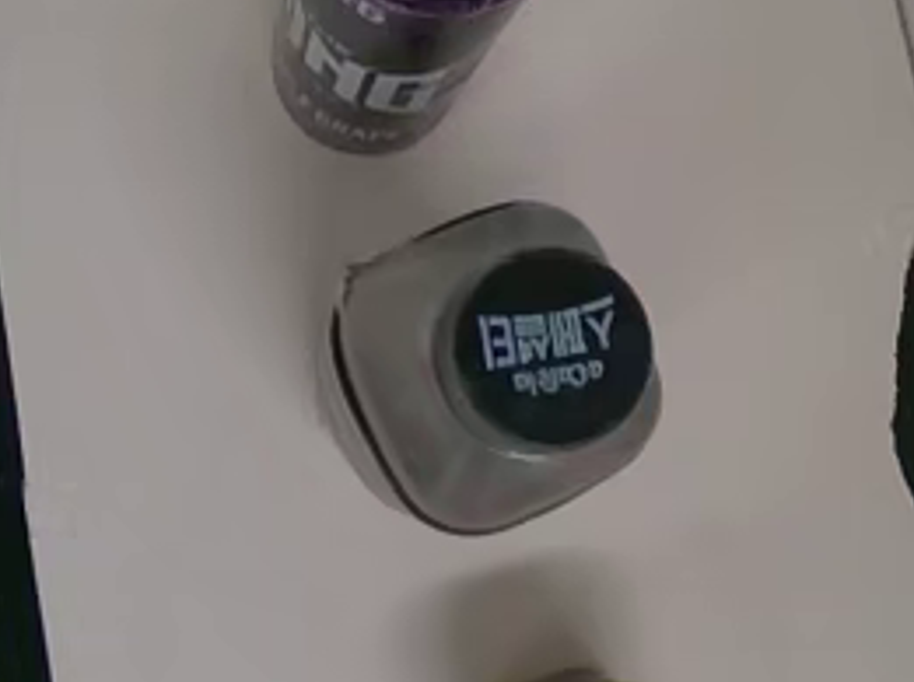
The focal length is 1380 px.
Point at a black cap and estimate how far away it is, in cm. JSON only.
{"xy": [551, 334], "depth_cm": 25.9}
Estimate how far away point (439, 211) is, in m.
0.426
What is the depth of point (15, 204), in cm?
39.9
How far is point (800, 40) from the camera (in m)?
0.464
